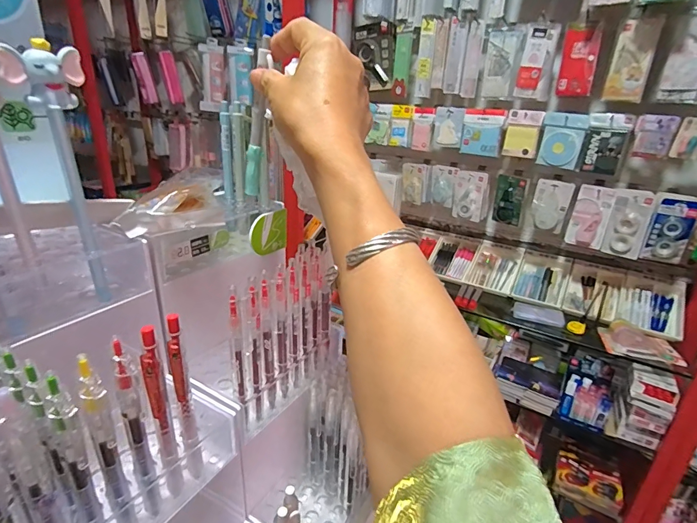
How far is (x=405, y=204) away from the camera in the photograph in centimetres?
142.2

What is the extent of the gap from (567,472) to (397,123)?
3.735 ft

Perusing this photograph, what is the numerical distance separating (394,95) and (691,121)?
0.719 meters

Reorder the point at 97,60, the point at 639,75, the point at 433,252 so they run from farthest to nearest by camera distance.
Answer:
the point at 97,60
the point at 433,252
the point at 639,75

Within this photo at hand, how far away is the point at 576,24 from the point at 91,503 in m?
1.210

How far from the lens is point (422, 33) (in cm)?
110.2

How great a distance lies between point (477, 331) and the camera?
51.44 inches

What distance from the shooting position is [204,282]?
34.3 cm

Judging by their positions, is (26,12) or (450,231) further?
(450,231)

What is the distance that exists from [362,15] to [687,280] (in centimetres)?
119.6

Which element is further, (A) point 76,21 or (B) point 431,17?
(A) point 76,21

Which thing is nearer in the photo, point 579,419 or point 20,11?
point 20,11

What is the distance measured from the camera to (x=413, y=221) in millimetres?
1419

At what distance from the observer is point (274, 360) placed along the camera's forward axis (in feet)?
1.107

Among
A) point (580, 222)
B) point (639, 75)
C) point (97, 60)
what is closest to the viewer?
point (639, 75)

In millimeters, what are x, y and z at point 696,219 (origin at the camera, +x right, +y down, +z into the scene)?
(801, -97, 894)

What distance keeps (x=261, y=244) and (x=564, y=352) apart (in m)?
1.119

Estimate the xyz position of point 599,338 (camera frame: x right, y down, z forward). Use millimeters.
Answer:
(645, 198, 997)

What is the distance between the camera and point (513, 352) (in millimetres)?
1237

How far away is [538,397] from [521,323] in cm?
24.6

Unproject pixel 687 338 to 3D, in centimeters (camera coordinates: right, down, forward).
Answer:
(85.0, 19.2, 97.3)

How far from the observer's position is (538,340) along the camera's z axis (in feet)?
4.032

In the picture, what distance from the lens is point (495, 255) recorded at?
1276 mm
